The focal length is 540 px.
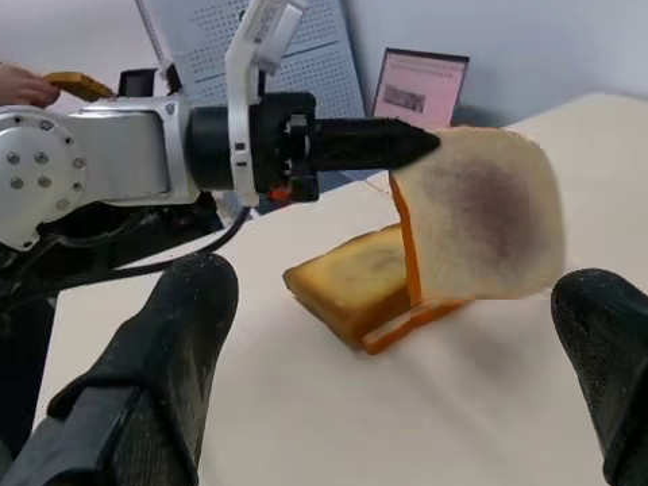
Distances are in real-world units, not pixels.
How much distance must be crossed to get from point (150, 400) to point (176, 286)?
26mm

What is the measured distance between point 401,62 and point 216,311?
111.8cm

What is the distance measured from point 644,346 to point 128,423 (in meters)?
0.067

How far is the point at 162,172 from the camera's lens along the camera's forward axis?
0.302 meters

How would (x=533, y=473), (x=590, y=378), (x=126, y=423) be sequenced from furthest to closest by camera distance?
(x=533, y=473)
(x=590, y=378)
(x=126, y=423)

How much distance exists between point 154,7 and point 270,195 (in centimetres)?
119.2

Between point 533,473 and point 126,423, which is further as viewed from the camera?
point 533,473

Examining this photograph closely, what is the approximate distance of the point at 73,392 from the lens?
0.216 feet

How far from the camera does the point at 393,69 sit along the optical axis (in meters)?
1.154

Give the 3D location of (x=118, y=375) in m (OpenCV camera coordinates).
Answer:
(-0.025, 0.017, 0.066)

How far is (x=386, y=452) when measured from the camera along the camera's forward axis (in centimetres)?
31.1

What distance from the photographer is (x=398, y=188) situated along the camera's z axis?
33.0 centimetres

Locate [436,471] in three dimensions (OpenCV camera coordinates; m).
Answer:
(0.063, 0.127, 0.291)

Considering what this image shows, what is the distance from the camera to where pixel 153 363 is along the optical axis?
0.068 meters

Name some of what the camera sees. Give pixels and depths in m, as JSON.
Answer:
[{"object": "bread slice", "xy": [481, 212], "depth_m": 0.330}]

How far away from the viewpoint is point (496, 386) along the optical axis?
337 millimetres

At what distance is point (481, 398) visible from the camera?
1.084ft

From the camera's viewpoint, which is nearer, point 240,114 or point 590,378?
point 590,378
